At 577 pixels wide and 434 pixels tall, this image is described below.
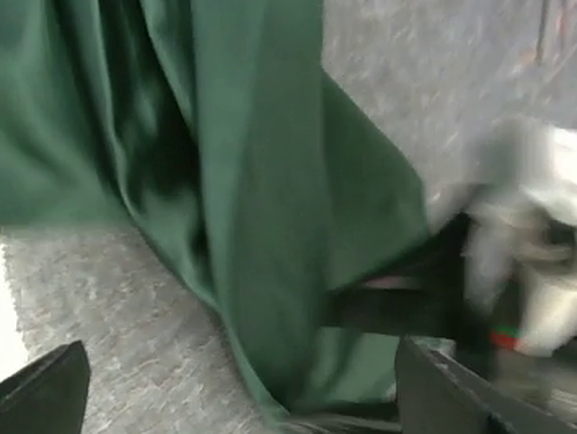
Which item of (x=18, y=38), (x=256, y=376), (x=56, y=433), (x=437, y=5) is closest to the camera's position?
(x=56, y=433)

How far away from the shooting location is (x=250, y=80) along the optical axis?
1.062 ft

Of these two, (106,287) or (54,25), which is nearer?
(54,25)

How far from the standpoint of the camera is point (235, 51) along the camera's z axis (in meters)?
0.317

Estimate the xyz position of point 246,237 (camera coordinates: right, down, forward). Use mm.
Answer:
(-22, 11, 333)

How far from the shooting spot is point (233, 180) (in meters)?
0.321

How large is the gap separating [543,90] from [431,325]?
0.326 m

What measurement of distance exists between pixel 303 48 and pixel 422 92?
12.8cm

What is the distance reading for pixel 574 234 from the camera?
22.1 cm

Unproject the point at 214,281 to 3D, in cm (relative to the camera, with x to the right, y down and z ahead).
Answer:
(-3.8, 3.3, 32.2)

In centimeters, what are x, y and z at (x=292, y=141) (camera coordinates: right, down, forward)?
(0.2, -4.0, 34.9)

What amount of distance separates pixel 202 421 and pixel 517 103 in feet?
1.200

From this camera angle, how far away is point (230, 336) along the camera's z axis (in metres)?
0.335

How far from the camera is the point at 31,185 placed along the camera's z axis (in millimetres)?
267

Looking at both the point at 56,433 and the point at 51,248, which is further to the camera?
the point at 51,248

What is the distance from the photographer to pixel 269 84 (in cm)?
33.4

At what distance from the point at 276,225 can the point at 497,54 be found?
269 mm

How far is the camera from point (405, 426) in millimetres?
140

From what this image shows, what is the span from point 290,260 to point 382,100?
0.438ft

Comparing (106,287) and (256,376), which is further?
(256,376)

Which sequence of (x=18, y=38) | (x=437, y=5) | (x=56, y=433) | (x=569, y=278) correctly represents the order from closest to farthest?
(x=56, y=433), (x=569, y=278), (x=18, y=38), (x=437, y=5)

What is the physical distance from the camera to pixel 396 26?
42.7cm

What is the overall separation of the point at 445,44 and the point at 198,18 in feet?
0.733
